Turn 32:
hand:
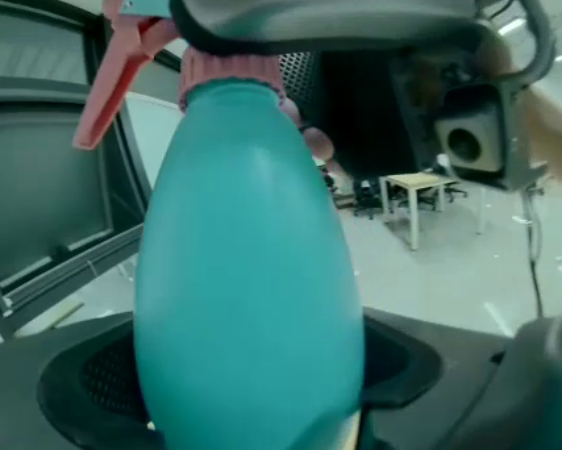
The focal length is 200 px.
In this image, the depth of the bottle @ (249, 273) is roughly 5 centimetres.
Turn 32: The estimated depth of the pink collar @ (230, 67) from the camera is 6 centimetres.
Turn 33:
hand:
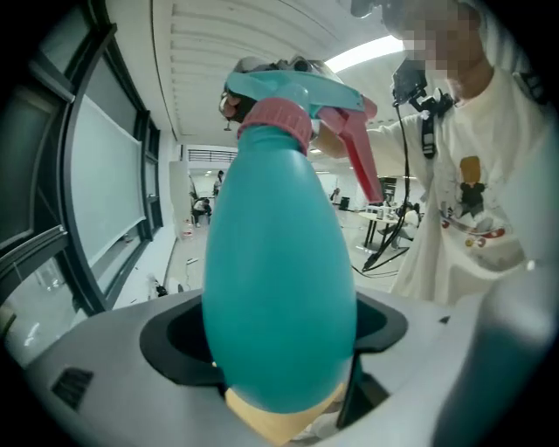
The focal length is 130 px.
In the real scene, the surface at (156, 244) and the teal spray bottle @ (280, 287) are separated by 276 centimetres, point to point.
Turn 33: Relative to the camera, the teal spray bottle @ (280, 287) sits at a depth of 5 centimetres.
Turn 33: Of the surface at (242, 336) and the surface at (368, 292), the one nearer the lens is the surface at (242, 336).
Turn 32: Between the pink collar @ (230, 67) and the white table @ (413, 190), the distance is 235 centimetres.
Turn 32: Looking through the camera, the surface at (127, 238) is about 85 centimetres away.
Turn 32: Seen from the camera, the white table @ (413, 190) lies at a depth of 192 centimetres.
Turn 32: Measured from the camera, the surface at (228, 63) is 6 centimetres away.
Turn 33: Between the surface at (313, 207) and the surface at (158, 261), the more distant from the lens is the surface at (158, 261).
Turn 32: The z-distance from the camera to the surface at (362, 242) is 259 centimetres.
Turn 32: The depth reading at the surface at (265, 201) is 6 centimetres.
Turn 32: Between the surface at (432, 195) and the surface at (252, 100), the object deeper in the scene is the surface at (432, 195).
